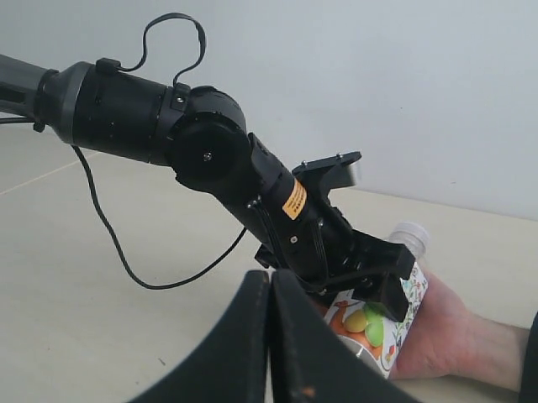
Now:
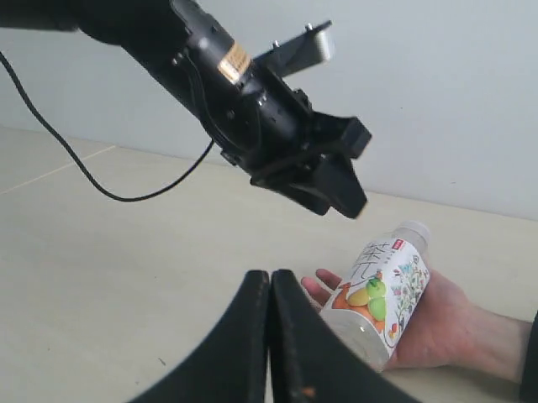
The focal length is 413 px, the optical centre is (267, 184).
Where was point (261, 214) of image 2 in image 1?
hidden
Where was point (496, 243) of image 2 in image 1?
[495, 243]
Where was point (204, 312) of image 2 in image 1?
[204, 313]
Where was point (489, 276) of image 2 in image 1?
[488, 277]
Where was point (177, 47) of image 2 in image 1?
moved
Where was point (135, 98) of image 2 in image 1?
hidden
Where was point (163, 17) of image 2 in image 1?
moved
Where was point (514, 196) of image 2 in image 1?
[513, 196]
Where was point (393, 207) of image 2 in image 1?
[393, 208]
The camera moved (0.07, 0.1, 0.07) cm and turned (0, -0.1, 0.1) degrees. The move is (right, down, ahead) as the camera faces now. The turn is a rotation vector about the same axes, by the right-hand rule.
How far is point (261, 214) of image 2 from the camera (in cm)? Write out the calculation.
Same point in image 1: hidden, so can't triangulate
Depth by eye ~ 73.8 cm
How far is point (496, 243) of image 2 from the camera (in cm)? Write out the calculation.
Same point in image 1: (495, 243)
Lens distortion: small
Corrected for the turn = (495, 243) rotated by (0, 0.1, -0.1) degrees = (496, 243)
Parallax in x = 496 - 496 = 0 px, too small to triangulate
Depth by eye ~ 61.8 cm
